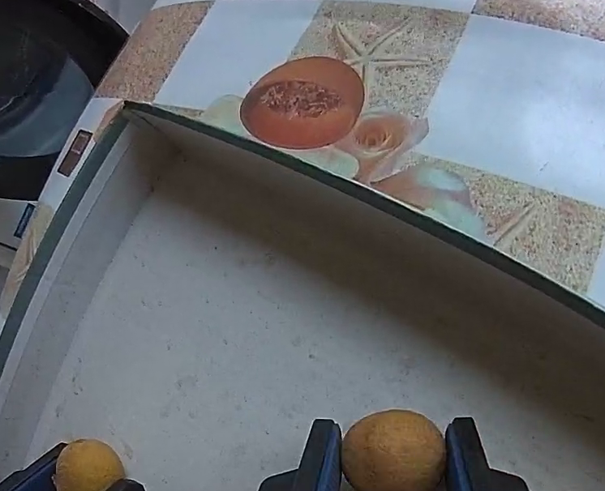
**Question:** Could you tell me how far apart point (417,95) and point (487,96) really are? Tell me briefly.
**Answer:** Around 2.4 cm.

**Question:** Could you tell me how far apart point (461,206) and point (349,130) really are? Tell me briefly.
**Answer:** Around 5.0 cm.

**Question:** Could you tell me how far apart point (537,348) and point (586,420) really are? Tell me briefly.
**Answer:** Around 2.3 cm.

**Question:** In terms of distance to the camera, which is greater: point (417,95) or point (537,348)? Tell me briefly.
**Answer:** point (417,95)

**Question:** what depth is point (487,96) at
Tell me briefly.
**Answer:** About 15.1 cm from the camera.

